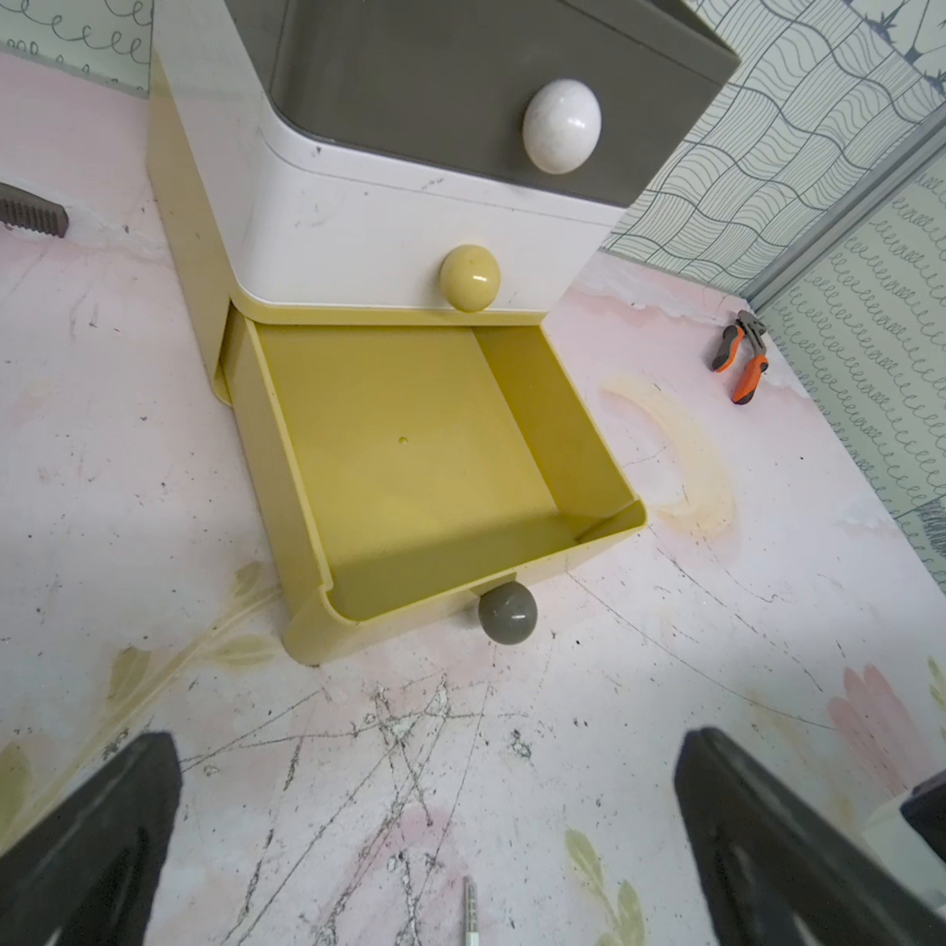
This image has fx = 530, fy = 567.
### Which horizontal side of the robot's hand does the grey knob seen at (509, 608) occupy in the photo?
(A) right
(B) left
A

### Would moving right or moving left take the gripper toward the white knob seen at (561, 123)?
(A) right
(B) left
A

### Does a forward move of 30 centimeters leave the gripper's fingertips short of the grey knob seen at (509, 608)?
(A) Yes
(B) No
B

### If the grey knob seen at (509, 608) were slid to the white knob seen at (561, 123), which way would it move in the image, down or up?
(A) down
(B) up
B

